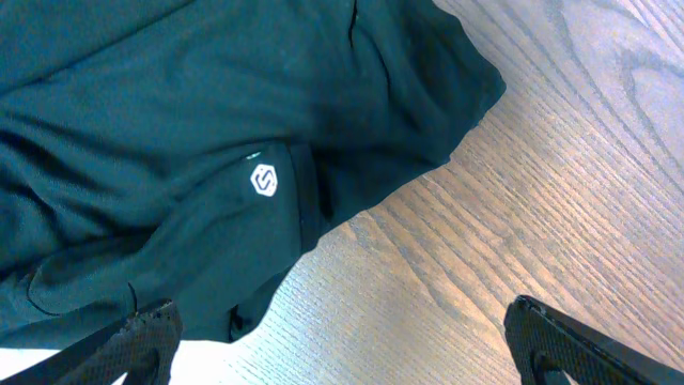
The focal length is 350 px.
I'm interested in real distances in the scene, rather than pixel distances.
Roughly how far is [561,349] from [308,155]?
17.0cm

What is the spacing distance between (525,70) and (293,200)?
21.0 cm

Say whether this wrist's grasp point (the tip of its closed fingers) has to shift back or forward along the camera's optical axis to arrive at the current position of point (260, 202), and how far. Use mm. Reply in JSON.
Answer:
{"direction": "forward", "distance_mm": 115}

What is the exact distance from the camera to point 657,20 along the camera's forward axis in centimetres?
28.7

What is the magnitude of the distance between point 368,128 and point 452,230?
9.9 centimetres

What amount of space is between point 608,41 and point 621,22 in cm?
2.0

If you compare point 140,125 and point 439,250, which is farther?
point 439,250

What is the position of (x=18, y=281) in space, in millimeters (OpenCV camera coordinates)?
(-186, 51, 196)

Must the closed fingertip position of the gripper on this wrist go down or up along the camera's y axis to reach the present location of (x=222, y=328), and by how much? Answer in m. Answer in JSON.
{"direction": "down", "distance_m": 0.054}

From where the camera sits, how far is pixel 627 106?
283mm

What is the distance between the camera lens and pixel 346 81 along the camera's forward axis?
0.245 meters

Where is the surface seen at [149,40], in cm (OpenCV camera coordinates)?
(-13.1, -10.2, 23.0)

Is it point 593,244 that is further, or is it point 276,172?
point 593,244

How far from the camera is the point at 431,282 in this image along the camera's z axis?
258 mm

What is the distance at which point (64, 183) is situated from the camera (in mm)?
210

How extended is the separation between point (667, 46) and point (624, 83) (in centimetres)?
5.2

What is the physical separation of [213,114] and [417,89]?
14.2cm

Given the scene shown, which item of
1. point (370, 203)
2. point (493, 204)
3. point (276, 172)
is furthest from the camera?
point (493, 204)

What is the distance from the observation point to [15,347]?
21.2 centimetres

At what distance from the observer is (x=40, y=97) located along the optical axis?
0.720 feet

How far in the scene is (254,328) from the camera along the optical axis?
236 mm

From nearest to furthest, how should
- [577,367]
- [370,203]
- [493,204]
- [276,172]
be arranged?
[577,367]
[276,172]
[370,203]
[493,204]

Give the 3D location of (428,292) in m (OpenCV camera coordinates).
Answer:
(0.061, 0.074, 0.257)

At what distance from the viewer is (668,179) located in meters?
0.287

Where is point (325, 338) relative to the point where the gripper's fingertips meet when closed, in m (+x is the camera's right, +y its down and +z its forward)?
(-0.013, 0.070, 0.151)

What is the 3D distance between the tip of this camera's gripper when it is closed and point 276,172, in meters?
0.129
